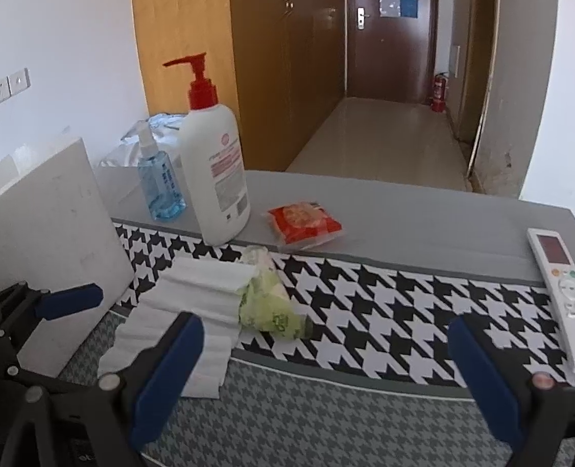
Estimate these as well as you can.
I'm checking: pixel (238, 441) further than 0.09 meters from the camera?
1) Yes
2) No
1)
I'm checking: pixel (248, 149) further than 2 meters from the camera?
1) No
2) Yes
1)
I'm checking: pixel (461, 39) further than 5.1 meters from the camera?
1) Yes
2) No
2)
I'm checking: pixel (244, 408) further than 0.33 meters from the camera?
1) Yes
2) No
2)
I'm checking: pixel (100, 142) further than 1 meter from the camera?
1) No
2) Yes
2)
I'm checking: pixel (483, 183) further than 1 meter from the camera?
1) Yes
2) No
1)
